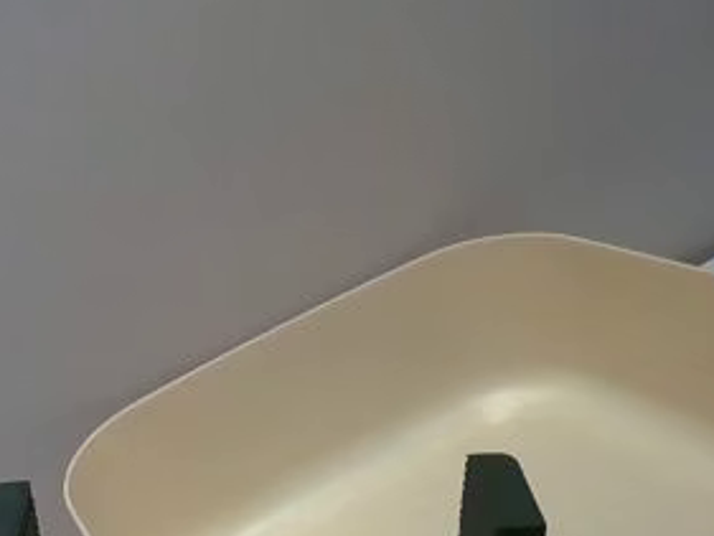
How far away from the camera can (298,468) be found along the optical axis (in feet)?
1.362

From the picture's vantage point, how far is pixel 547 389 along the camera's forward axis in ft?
1.518

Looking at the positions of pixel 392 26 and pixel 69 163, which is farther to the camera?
pixel 392 26

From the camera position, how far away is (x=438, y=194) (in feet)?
1.513

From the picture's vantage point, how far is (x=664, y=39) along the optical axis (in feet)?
1.726

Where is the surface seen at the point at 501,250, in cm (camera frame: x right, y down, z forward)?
(6.2, -0.7, 45.4)

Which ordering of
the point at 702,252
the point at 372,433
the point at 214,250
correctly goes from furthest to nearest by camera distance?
the point at 702,252 > the point at 372,433 > the point at 214,250

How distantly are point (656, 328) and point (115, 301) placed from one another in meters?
0.214

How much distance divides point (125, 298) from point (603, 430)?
0.207m

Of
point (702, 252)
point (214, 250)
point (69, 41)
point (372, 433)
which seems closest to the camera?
point (69, 41)

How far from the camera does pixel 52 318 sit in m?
0.360

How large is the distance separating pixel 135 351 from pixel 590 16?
0.876 feet

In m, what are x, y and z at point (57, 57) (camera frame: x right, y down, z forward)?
(-0.104, -0.073, 0.339)

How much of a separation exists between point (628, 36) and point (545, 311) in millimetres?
148

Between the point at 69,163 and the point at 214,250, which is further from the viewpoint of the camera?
the point at 214,250

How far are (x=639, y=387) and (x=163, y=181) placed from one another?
213 mm

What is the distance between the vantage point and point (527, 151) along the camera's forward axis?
1.599 feet

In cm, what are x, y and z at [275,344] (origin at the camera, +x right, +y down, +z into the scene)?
(-3.3, 3.1, 40.1)

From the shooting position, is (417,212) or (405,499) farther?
(417,212)

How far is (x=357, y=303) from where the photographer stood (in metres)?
0.421

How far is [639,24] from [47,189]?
0.307 meters

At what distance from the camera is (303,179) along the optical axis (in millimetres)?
415

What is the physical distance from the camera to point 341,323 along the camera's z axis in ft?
1.373
